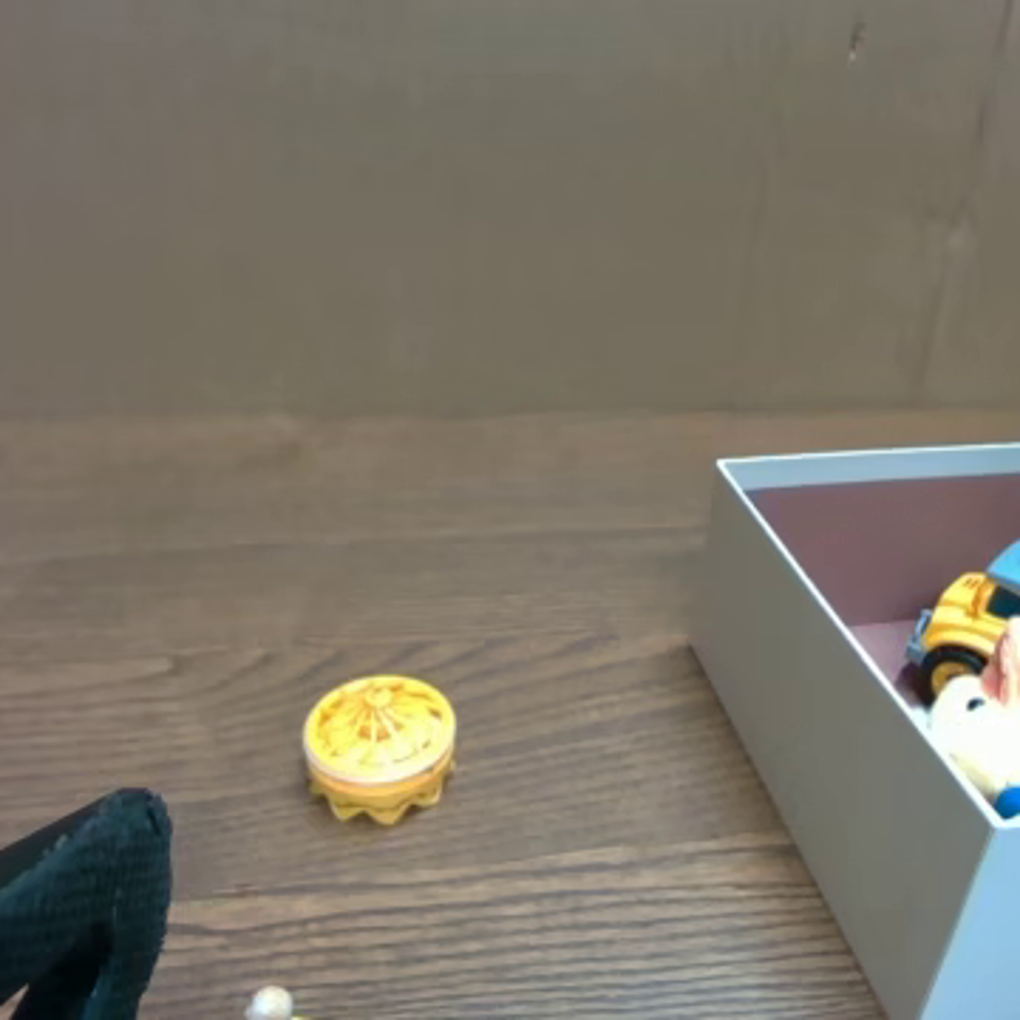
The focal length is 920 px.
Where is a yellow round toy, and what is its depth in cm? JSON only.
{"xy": [383, 721], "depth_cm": 31.8}
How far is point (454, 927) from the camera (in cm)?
27.9
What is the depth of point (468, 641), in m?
0.40
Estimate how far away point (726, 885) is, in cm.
30.0
